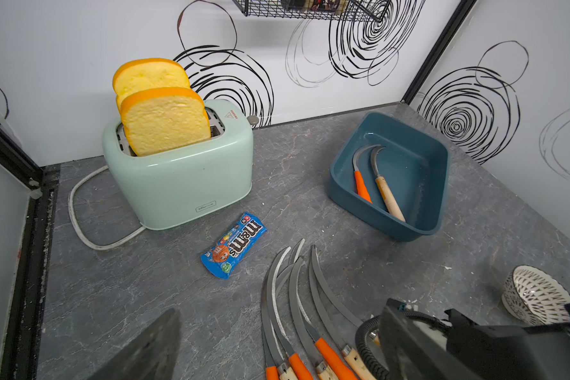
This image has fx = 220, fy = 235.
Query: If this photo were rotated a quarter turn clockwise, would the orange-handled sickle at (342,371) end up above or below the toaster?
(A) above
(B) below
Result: (B)
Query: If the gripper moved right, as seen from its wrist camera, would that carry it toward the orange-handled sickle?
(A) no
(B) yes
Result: (B)
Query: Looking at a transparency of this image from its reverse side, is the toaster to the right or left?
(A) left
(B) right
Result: (B)
